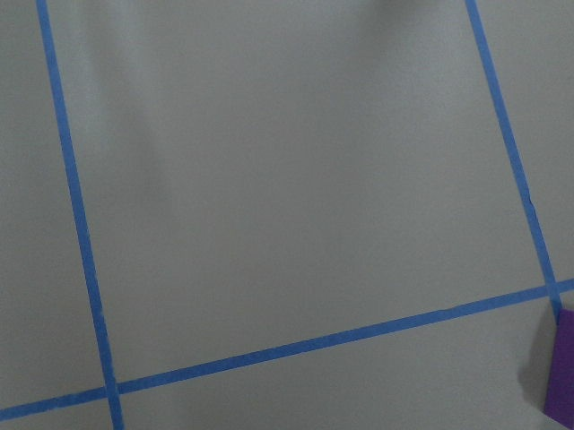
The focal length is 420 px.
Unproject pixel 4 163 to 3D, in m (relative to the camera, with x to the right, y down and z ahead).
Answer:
(-0.259, -0.049, 0.379)

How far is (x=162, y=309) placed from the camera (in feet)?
1.22

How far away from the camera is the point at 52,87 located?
386mm

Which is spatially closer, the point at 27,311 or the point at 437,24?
the point at 27,311

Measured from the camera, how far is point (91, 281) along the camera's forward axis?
372mm

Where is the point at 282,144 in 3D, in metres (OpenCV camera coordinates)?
(-0.005, -0.067, 0.385)

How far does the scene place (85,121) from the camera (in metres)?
0.38

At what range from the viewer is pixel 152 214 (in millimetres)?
378

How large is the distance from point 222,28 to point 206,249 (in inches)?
8.21

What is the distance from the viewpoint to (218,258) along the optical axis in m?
0.38

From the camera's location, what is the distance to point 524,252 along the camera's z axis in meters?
0.38

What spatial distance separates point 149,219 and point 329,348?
0.20m

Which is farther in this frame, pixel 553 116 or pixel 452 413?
pixel 553 116

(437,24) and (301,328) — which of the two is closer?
(301,328)

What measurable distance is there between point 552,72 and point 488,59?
62 mm

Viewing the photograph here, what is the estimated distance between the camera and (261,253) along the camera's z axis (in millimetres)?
376

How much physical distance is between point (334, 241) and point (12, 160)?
303 millimetres

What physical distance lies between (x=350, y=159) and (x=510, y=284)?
18.4 cm

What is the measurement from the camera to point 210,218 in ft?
1.24

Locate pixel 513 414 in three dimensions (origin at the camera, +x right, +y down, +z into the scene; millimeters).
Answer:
(200, 175, 368)

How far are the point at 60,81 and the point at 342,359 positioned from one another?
0.36 meters
